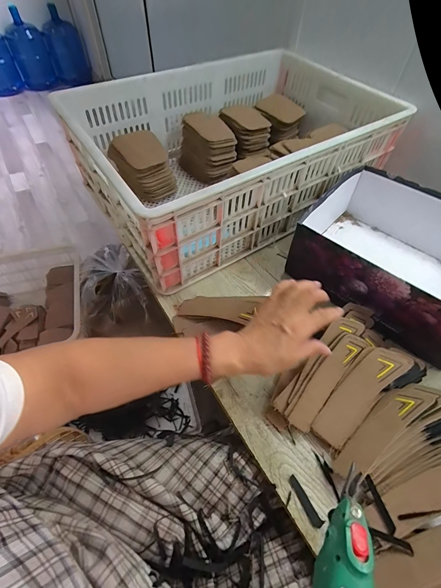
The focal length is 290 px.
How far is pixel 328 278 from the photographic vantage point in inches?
19.23

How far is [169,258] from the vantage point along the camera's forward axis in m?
0.459

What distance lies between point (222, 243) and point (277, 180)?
0.465ft

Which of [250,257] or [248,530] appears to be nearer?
[248,530]

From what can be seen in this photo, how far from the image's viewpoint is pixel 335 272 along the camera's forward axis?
0.472 meters

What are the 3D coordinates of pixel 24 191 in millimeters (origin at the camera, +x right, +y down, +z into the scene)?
(-1280, -671, 1873)

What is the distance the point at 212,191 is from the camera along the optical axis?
1.292 ft

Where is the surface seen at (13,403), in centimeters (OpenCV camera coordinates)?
(-16.0, 8.5, 22.1)

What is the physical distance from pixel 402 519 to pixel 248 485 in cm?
17.1

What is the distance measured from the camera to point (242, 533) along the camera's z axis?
344mm

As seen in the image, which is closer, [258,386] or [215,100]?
[258,386]

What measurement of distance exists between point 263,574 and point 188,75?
35.94 inches

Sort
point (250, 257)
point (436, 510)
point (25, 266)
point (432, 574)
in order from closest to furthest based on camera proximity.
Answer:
point (432, 574)
point (436, 510)
point (250, 257)
point (25, 266)

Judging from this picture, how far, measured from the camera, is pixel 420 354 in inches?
18.03

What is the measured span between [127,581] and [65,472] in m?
0.143

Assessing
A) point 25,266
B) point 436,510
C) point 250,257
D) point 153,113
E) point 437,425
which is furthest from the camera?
point 25,266

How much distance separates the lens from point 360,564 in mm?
224

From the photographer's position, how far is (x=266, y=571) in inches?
12.90

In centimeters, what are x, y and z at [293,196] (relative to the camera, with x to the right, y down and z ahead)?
(13.9, -18.5, 54.6)

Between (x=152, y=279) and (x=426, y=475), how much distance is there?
47.4 cm

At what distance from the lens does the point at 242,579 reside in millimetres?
326

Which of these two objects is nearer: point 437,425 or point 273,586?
point 273,586

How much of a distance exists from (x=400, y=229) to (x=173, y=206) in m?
0.531
